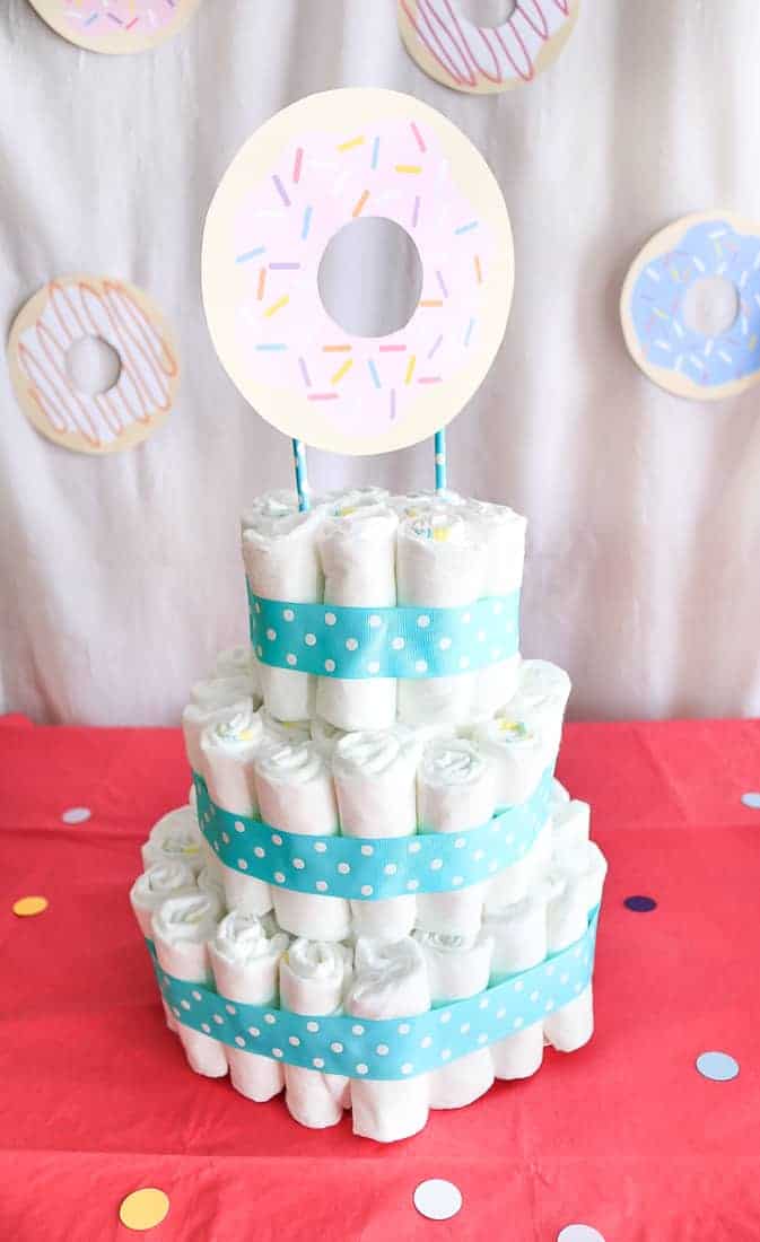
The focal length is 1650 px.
the pink frosted donut topper at (295, 238) depth (from camera) ... 85.0 centimetres
which nearer the diaper cake at (370, 687) vs pixel (587, 404) ... the diaper cake at (370, 687)
depth reading for the teal polka dot ribbon at (393, 1033) ... 87.4 centimetres
estimated depth of pixel (538, 1019) ... 92.2 centimetres
3D distance between the diaper cake at (370, 687) and the pink frosted donut topper at (295, 238) ... 23.6 centimetres
pixel (320, 183) vs pixel (49, 403) nearer ... pixel (320, 183)
the teal polka dot ribbon at (393, 1033) ↔ pixel (538, 1019) distance ... 9.5 centimetres
